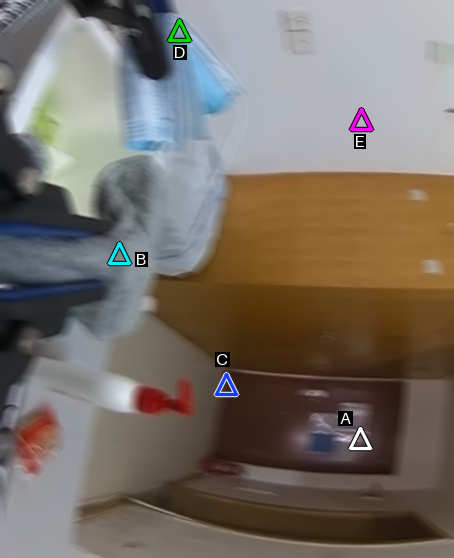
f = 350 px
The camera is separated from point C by 12.5 feet.
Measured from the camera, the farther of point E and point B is point E.
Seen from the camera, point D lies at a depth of 0.5 feet.
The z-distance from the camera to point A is 10.5 feet.
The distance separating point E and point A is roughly 10.4 feet.
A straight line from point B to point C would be 12.7 feet long.
